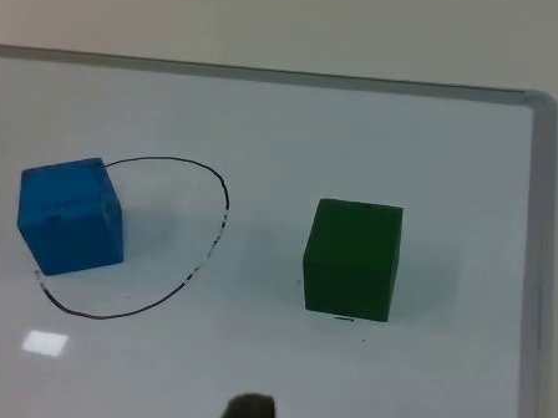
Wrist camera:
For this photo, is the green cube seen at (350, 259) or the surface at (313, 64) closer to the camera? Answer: The green cube seen at (350, 259)
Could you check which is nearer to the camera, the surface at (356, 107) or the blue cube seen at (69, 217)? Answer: The blue cube seen at (69, 217)
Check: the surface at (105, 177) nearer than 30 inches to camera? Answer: Yes
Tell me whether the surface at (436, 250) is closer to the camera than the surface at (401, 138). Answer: Yes
